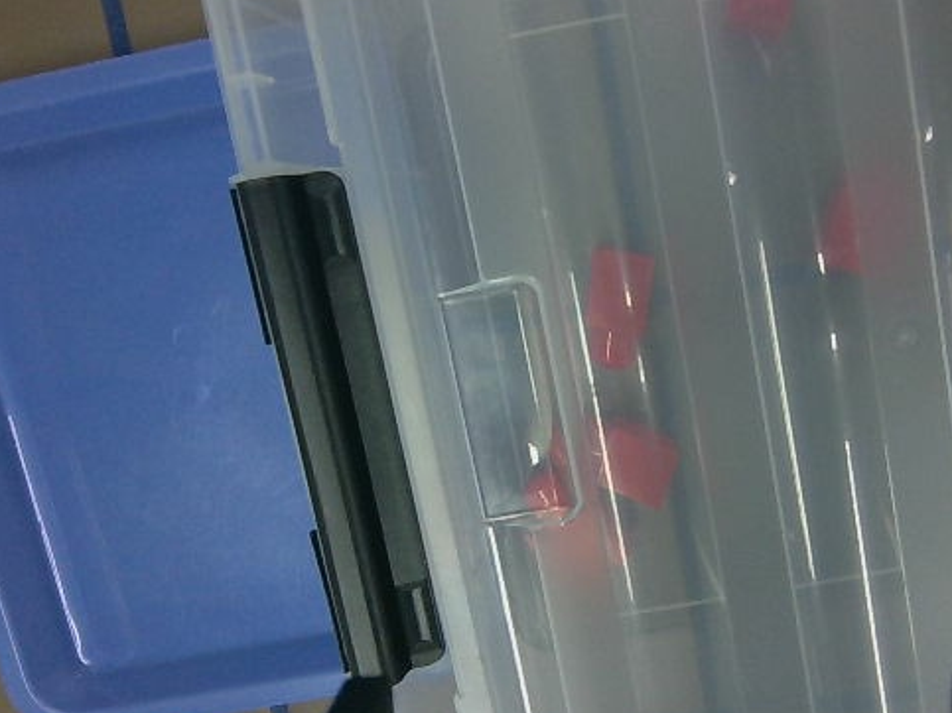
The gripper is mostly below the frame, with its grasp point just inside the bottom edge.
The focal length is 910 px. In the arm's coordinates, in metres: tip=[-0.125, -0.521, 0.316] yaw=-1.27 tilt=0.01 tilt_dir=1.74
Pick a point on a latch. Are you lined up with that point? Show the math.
Latch: pixel (338, 440)
Going straight down, the gripper lands at: (632, 407)
Gap right in the image ≈ -0.100 m
Gap up in the image ≈ 0.018 m (measured in the arm's xy plane; from this camera angle, the point appears below the landing spot)
Image right, in the arm's axes = (cos(yaw), sin(yaw)) = (cos(-1.27), sin(-1.27)) = (0.296, -0.955)
Image up, in the arm's axes = (-sin(yaw), cos(yaw)) = (0.955, 0.296)
Move = gap right × image right + gap up × image up = -0.100 × (0.296, -0.955) + 0.018 × (0.955, 0.296) = (-0.012, 0.101) m
Target = tip + move = (-0.125, -0.521) + (-0.012, 0.101) = (-0.137, -0.420) m
Distance to move = √((-0.012)² + 0.101²) = 0.102 m
Lined up (within 0.02 m)? 0.102 ≥ 0.02, so no
